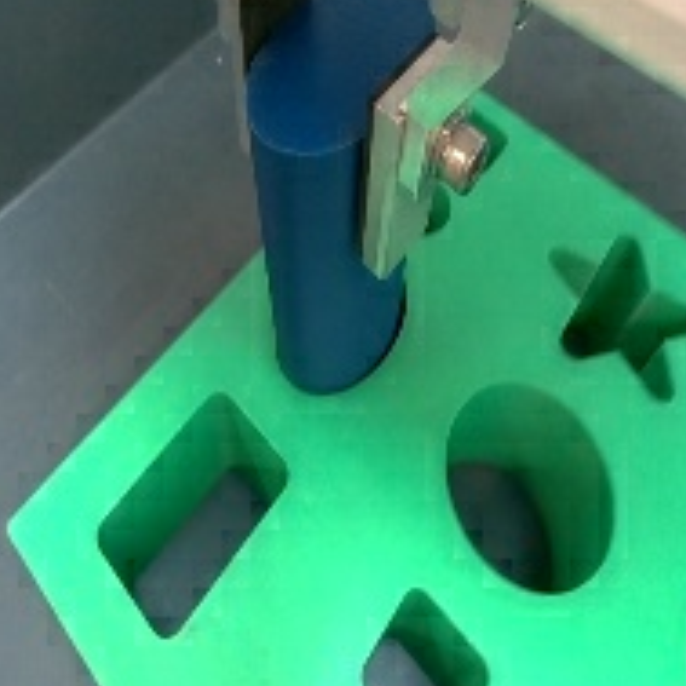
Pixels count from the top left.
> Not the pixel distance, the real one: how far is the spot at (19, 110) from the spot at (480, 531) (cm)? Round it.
26 cm or so.
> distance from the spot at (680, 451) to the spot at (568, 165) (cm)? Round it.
Around 10 cm.
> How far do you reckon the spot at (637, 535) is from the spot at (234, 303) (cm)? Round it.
Close to 14 cm.
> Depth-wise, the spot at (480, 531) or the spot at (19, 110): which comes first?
the spot at (480, 531)
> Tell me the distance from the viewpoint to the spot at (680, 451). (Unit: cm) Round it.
Approximately 19 cm.
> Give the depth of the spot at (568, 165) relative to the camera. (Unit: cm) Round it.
Depth: 24 cm.
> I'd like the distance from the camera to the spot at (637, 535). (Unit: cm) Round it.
The depth is 18 cm.
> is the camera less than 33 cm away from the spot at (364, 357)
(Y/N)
Y
